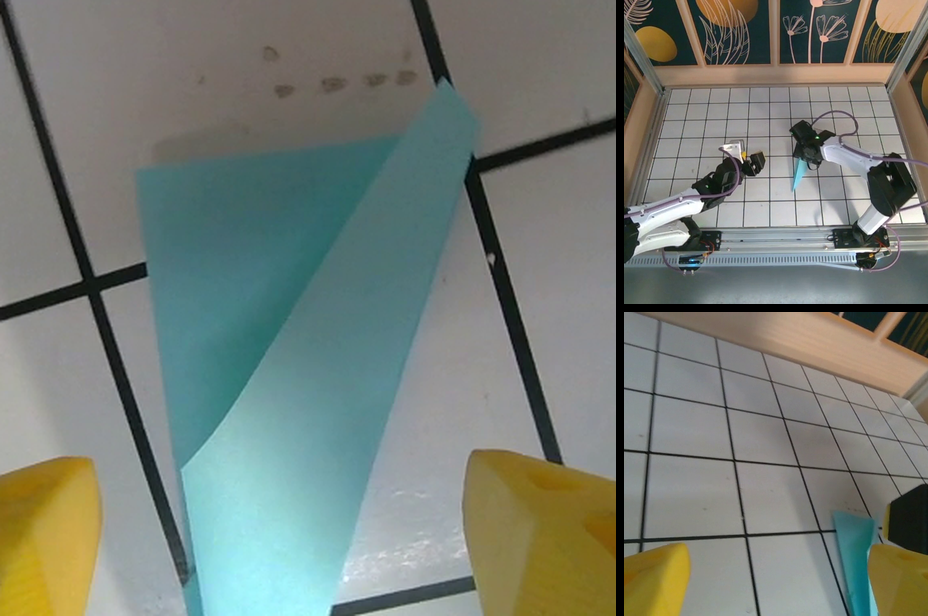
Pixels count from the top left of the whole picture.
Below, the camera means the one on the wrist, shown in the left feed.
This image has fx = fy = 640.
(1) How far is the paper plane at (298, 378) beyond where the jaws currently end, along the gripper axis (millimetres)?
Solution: Still 59 mm.
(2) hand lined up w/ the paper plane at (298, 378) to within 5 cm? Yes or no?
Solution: yes
